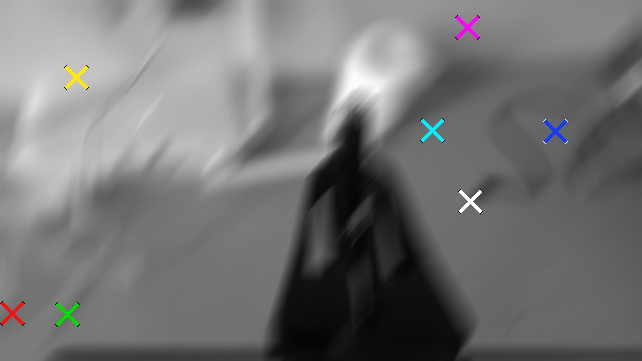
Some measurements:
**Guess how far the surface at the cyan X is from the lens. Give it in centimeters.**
42.5

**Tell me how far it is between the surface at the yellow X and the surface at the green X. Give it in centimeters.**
23.6

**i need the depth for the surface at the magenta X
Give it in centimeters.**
42.9

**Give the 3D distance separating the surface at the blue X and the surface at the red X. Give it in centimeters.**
65.7

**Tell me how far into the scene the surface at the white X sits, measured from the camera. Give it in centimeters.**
37.5

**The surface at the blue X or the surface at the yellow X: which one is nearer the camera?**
surface at the yellow X

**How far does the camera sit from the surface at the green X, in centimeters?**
28.5

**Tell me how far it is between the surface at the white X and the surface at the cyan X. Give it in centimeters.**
10.8

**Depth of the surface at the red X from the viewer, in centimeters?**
28.5

